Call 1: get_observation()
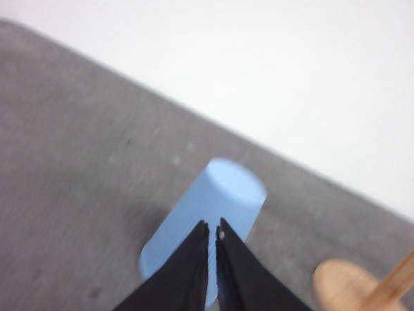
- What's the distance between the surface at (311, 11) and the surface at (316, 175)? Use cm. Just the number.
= 36.8
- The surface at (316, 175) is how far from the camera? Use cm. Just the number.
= 77.2
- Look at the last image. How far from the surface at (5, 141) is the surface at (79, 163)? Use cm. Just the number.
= 7.6
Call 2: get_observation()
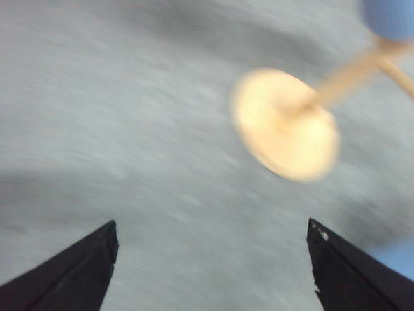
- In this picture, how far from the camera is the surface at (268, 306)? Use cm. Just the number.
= 30.3
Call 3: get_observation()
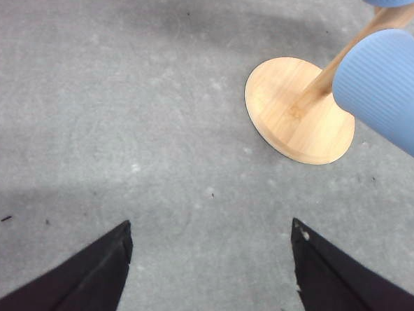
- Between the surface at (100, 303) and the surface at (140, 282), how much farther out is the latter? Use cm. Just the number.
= 16.9
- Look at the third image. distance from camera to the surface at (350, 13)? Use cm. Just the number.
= 54.3
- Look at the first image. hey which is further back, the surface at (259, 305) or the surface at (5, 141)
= surface at (5, 141)
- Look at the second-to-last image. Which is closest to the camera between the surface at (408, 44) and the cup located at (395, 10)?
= cup located at (395, 10)
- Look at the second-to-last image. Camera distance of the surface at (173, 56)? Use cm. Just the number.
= 37.0
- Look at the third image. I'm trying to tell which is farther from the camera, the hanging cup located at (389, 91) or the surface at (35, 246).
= surface at (35, 246)
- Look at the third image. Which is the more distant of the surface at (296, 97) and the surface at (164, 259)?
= surface at (296, 97)
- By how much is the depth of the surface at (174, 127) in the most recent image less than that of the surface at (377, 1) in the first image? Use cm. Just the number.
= 28.4
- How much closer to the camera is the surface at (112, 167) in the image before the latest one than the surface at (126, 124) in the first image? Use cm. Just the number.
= 22.8
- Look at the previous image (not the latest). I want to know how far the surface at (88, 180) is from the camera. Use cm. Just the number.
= 27.4
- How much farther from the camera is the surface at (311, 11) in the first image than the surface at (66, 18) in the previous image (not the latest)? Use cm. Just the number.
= 30.8
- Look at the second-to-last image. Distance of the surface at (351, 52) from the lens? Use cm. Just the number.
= 55.4
